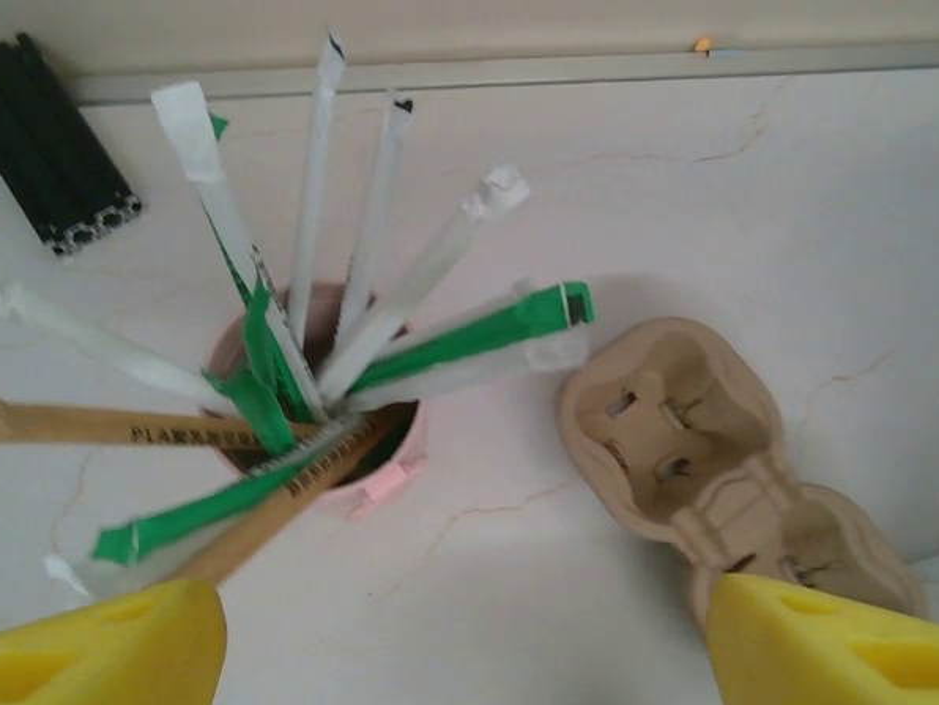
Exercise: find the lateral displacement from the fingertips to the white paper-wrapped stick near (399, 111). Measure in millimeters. Left by 21 millimeters
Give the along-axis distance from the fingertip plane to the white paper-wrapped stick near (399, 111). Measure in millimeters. 152 millimeters
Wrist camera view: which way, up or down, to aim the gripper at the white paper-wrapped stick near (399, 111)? Up
